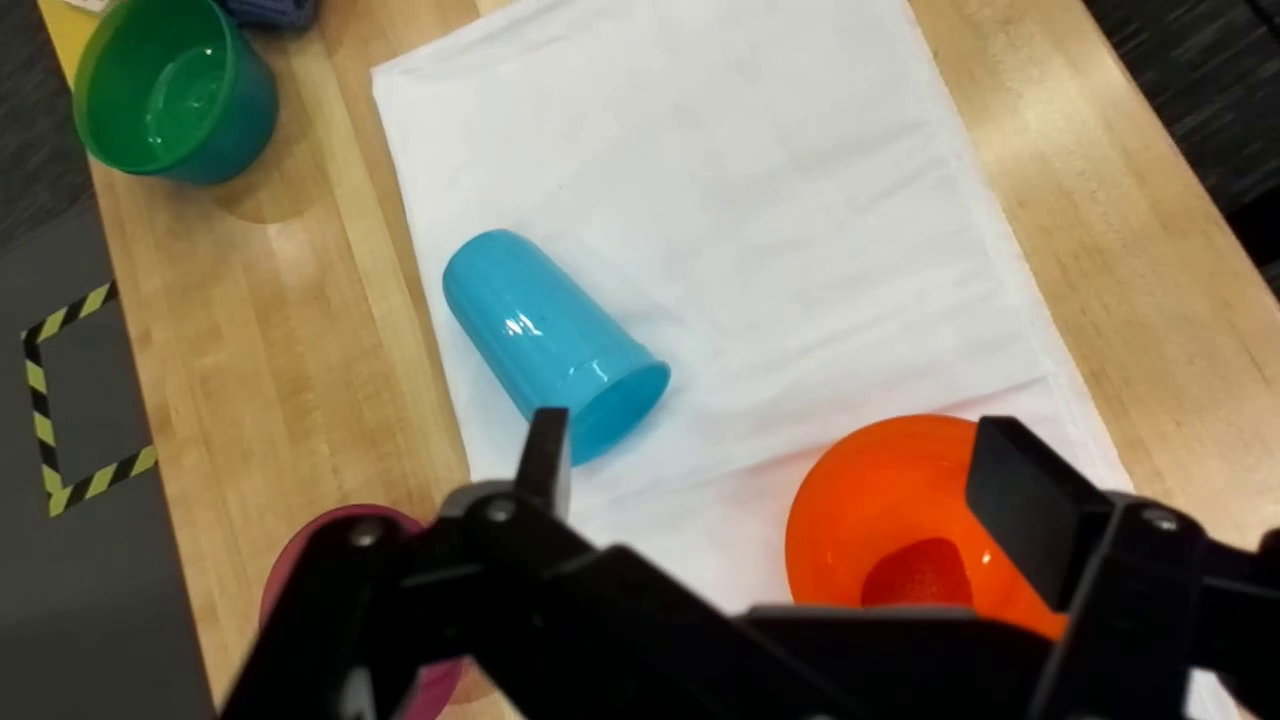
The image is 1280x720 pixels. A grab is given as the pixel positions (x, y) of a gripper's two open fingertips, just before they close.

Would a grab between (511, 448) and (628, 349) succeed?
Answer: No

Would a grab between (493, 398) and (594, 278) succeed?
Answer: Yes

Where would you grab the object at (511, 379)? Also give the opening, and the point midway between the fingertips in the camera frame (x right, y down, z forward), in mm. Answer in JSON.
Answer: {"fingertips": [[487, 391], [597, 275]], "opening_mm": 83, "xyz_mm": [-51, -14, 380]}

